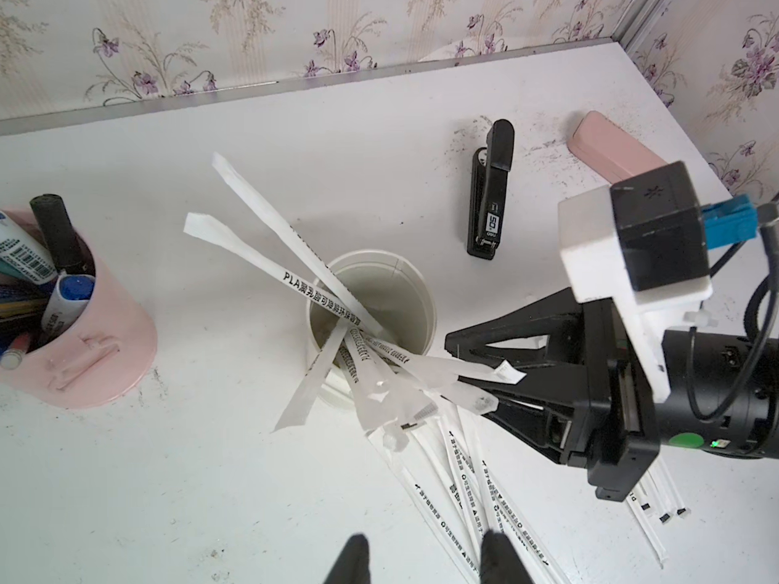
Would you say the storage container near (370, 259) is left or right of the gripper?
My answer: left.
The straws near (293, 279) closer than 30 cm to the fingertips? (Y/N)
Y
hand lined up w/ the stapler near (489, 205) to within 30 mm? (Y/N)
N
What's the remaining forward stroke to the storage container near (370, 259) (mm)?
Around 240 mm to go.
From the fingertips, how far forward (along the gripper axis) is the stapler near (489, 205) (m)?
0.398 m in the pointing direction.
